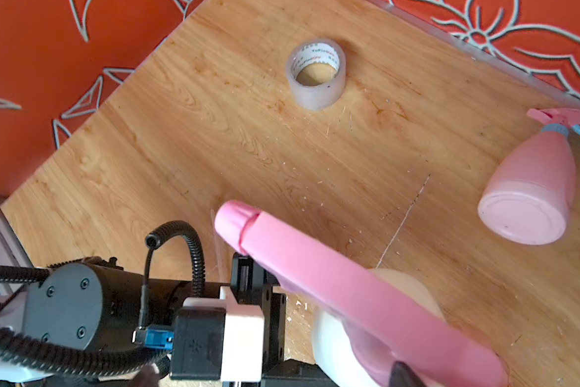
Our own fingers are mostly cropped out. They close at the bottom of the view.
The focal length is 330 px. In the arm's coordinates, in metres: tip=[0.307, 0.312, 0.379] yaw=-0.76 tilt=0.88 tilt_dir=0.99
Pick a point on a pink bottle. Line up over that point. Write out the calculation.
Pink bottle: at (524, 207)
Where the gripper would land: (318, 360)
Gap right in the image ≈ 0.216 m
Gap up in the image ≈ 0.140 m
Image right, in the arm's axes = (cos(yaw), sin(yaw)) = (cos(-0.76), sin(-0.76)) = (0.725, -0.689)
Image up, in the arm's axes = (-sin(yaw), cos(yaw)) = (0.689, 0.725)
Move = gap right × image right + gap up × image up = 0.216 × (0.725, -0.689) + 0.140 × (0.689, 0.725) = (0.253, -0.047) m
New position = tip + move = (0.307, 0.312) + (0.253, -0.047) = (0.560, 0.265) m
Distance to move = √(0.253² + (-0.047)²) = 0.257 m
Already lined up (within 0.02 m)? 0.257 ≥ 0.02, so no
